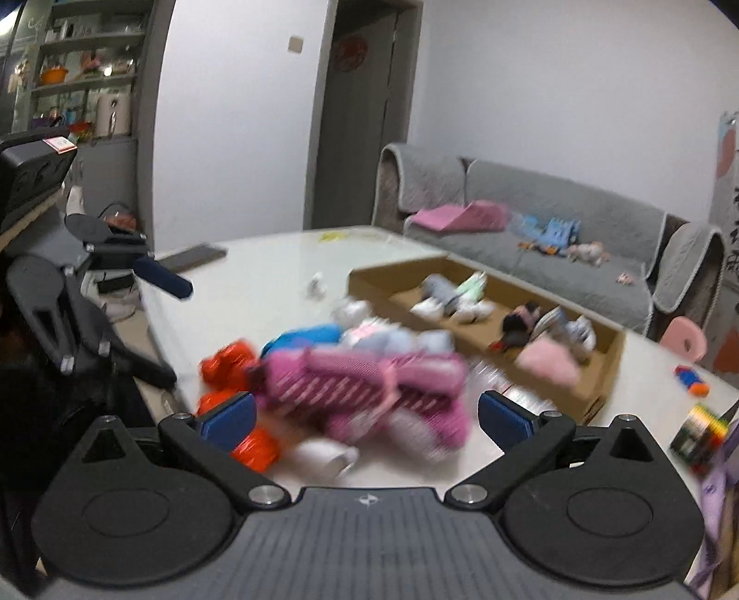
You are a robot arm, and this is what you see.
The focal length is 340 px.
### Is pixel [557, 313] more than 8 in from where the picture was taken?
Yes.

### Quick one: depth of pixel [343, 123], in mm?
2336 mm.

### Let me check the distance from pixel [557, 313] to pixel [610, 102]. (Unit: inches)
67.0 in.

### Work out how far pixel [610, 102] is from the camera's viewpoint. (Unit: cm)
118.3 cm.

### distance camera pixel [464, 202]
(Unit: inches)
72.0 in.

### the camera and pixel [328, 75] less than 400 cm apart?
Yes.

